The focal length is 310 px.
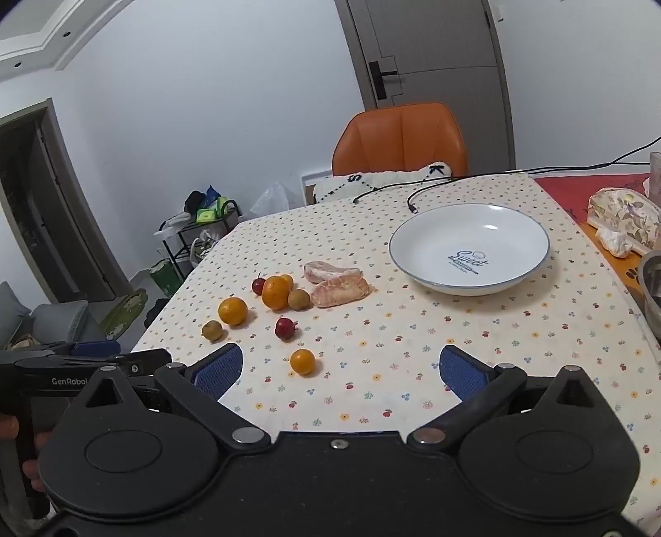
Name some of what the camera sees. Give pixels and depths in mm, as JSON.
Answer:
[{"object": "small round orange citrus", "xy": [302, 361], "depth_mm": 289}, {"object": "flower-printed tablecloth", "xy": [516, 330], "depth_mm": 266}]

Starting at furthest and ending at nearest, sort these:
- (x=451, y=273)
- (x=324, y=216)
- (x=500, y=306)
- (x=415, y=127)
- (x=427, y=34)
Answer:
(x=427, y=34) > (x=415, y=127) > (x=324, y=216) > (x=451, y=273) > (x=500, y=306)

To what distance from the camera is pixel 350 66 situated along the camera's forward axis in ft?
4.858

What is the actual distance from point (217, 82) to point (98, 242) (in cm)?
172.8

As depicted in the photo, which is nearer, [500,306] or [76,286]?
[500,306]

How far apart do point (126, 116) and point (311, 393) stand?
2508 mm

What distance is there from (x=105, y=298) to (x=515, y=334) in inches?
132.75

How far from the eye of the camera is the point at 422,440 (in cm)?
5.4

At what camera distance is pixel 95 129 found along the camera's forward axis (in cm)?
175.5

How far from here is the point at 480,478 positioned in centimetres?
4.0

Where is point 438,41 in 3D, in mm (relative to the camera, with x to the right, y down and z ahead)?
(555, -1300, 1311)

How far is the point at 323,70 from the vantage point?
1506mm

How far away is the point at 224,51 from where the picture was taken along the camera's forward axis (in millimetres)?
1456

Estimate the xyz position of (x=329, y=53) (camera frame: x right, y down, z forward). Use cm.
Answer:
(-5.9, -125.6, 144.2)

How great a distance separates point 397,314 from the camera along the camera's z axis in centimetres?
33.7

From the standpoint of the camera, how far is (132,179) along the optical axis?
2.005 metres

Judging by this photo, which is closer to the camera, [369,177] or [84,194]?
[369,177]

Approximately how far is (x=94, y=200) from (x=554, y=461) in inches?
120.11
